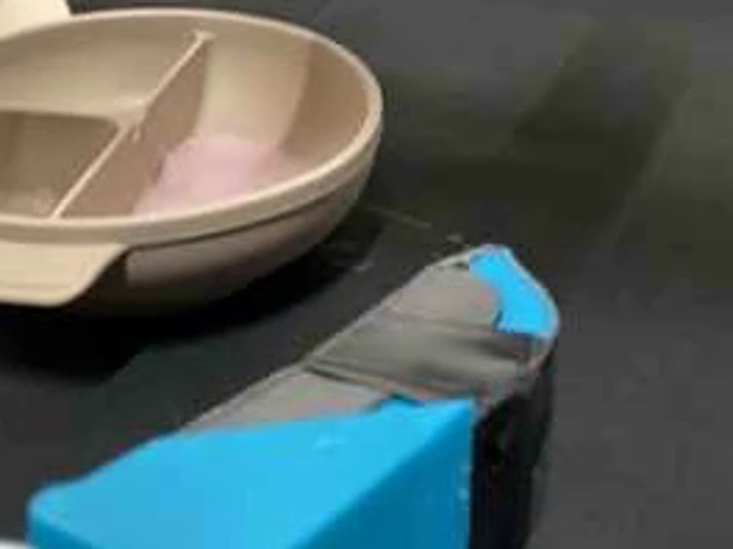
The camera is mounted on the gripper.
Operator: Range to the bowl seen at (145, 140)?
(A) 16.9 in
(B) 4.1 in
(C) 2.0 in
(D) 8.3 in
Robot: A
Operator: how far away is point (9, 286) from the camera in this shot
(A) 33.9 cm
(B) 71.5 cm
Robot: A
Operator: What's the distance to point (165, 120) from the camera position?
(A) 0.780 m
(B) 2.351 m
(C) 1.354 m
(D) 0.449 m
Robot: D
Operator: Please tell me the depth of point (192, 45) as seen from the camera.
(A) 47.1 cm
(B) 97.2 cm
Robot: A
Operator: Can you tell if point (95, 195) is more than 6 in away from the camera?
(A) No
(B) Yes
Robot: B
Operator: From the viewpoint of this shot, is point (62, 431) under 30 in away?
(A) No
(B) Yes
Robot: B
